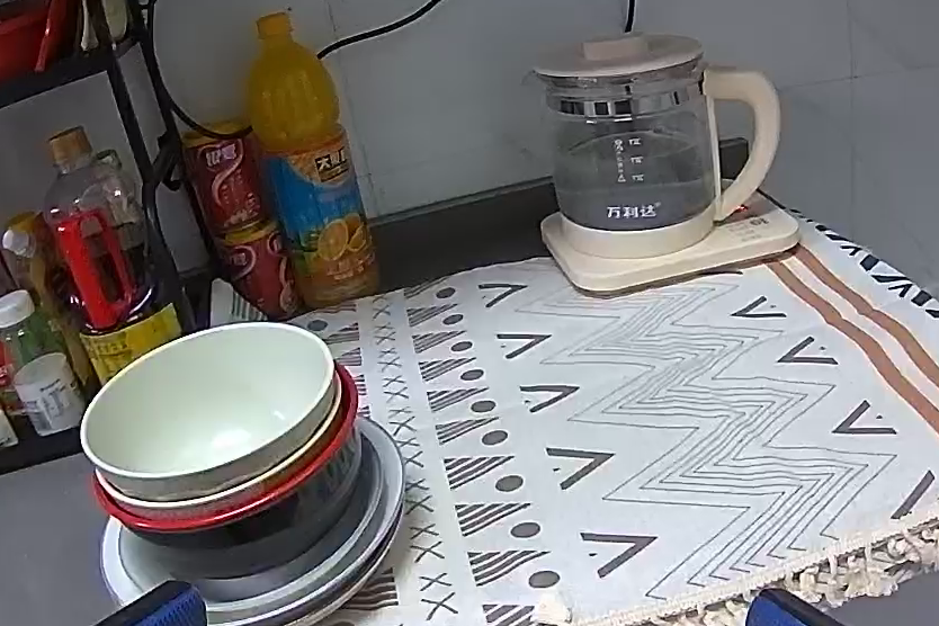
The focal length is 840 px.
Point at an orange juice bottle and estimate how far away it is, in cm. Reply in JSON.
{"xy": [294, 106], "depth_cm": 66.7}
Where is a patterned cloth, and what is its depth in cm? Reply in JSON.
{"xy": [614, 466], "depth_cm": 52.4}
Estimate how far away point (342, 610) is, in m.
0.455
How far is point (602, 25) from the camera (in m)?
0.767
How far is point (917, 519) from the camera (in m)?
0.447
